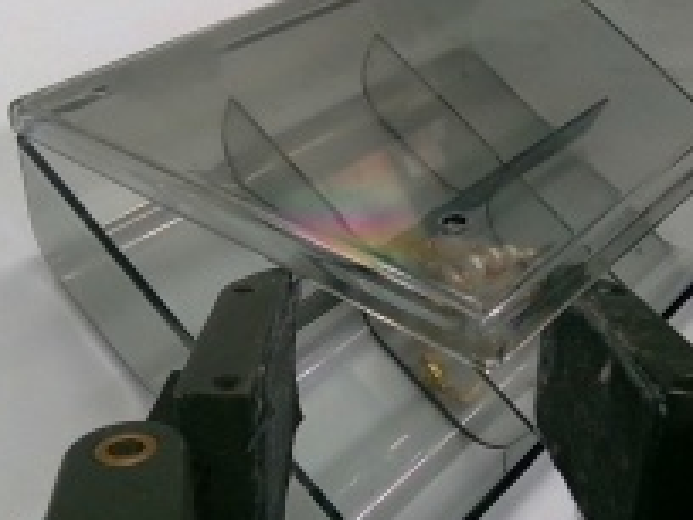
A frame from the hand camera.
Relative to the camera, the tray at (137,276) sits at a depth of 14.7 centimeters.
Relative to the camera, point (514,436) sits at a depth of 20.0 centimeters.
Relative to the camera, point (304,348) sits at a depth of 19.8 centimeters.
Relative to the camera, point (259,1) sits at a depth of 27.2 centimeters.
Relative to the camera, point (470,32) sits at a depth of 20.2 centimeters.
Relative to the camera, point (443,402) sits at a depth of 20.1 centimeters.
